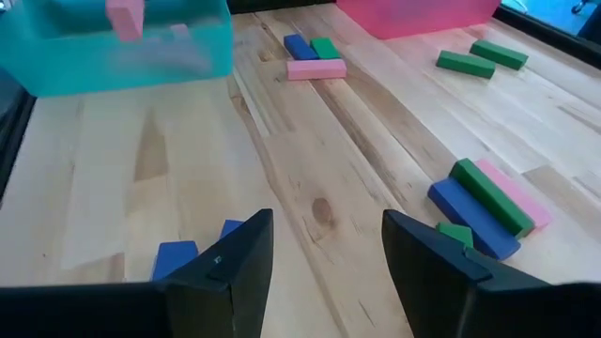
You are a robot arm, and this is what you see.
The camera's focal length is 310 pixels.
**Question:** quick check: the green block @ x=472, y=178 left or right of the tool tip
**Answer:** Right

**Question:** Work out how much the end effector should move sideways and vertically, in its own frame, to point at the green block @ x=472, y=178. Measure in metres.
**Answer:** Right by 0.128 metres; down by 0.041 metres

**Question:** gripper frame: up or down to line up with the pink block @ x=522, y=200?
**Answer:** Down

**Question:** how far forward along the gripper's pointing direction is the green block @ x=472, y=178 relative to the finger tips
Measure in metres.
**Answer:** Roughly 0.140 metres

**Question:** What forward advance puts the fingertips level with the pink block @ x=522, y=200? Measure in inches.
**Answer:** Roughly 5.0 inches

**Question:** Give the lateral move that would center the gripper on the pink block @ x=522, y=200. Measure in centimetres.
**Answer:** Right by 16.5 centimetres

